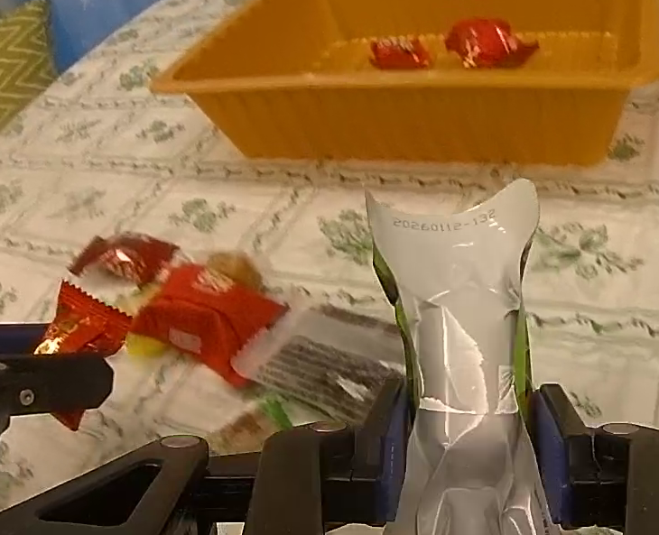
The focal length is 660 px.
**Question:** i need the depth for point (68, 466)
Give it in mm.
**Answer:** roughly 253 millimeters

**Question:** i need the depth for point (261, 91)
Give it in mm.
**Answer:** roughly 335 millimeters

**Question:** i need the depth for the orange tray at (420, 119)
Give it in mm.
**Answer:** roughly 323 millimeters

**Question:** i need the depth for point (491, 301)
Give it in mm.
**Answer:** roughly 132 millimeters

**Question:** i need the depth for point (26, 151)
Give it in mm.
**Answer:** roughly 519 millimeters

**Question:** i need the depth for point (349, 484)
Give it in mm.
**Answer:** roughly 91 millimeters

